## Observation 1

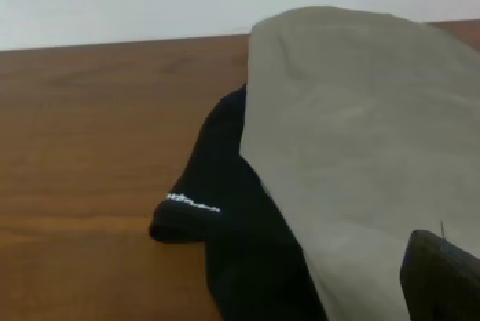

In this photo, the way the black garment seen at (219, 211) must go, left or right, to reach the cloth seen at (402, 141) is right.
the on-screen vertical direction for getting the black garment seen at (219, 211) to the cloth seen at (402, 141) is up
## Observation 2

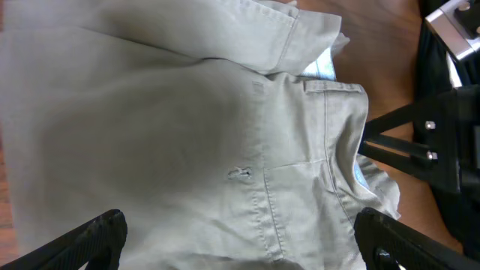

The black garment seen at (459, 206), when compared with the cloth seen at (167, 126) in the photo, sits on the right.
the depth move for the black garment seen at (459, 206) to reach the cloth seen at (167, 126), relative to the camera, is closer
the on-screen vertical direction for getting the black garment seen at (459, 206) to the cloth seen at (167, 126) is up
